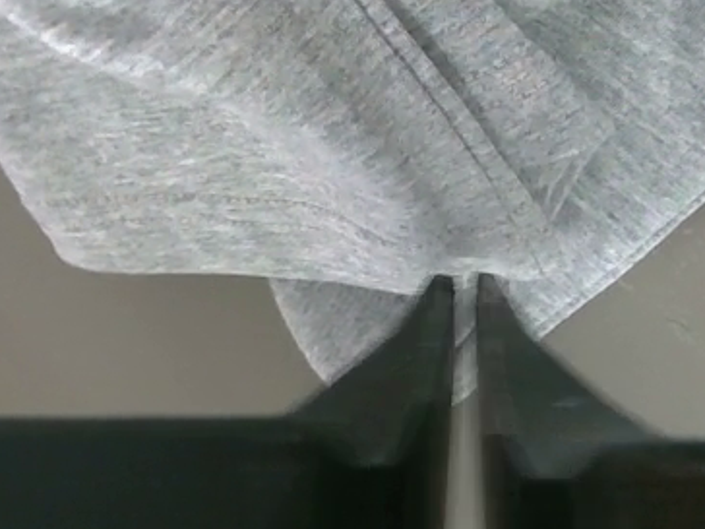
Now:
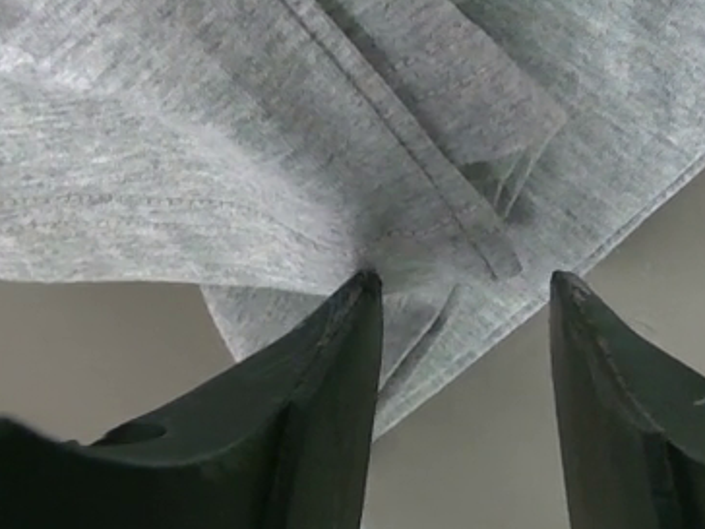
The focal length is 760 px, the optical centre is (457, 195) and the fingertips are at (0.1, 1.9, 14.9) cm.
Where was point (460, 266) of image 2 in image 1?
[512, 262]
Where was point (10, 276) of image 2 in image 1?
[98, 267]
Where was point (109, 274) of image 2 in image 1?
[187, 266]
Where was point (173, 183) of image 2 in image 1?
[251, 184]
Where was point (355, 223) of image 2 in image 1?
[422, 220]
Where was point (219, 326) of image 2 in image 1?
[286, 317]
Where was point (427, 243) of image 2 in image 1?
[484, 240]
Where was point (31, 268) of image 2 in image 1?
[118, 260]
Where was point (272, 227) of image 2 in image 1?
[340, 225]
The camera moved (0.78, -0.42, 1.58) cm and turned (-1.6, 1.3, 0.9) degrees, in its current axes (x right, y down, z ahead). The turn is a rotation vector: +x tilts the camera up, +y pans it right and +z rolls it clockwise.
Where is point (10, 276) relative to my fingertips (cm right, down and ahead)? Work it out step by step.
Match in image 1: (98, 267)
Lens distortion: small
With the camera's turn undone = (98, 267) rotated by (1.6, -1.3, -0.9) degrees = (79, 252)
Disparity in x = 79 - 10 = 69 px
Pixels from centre = 79 - 457 = -378 px
Depth = (focal length · move right - pixels from centre · move ahead) / disparity = (760 · 0.78 - (-378) · 1.58) / 69 = (592.8 - (-597.24)) / 69 = 1190.04 / 69 = 17.2 cm
Right of the camera = (x - centre x) · depth / focal length = (10 - 457) · 17.2 / 760 = -10.1 cm
Down from the camera = (y - centre y) · depth / focal length = (276 - 195) · 17.2 / 760 = 1.8 cm
From the fingertips = (right, down, depth) - fingertips = (-10.1, 1.8, 17.2) - (0.1, 1.9, 14.9) = (-10.2, -0.1, 2.3) cm
Would closing now pinch that exact spot? no
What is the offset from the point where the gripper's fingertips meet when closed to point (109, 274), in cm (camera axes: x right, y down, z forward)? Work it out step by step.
Match in image 1: (187, 266)
Lens distortion: small
With the camera's turn undone = (187, 266) rotated by (1.6, -1.3, -0.9) degrees = (169, 250)
Disparity in x = 169 - 109 = 60 px
Pixels from centre = 169 - 457 = -288 px
Depth = (focal length · move right - pixels from centre · move ahead) / disparity = (760 · 0.78 - (-288) · 1.58) / 60 = (592.8 - (-455.04)) / 60 = 1047.84 / 60 = 17.5 cm
Right of the camera = (x - centre x) · depth / focal length = (109 - 457) · 17.5 / 760 = -8.0 cm
Down from the camera = (y - centre y) · depth / focal length = (274 - 195) · 17.5 / 760 = 1.8 cm
From the fingertips = (right, down, depth) - fingertips = (-8.0, 1.8, 17.5) - (0.1, 1.9, 14.9) = (-8.1, -0.1, 2.6) cm
Would closing now pinch that exact spot? no
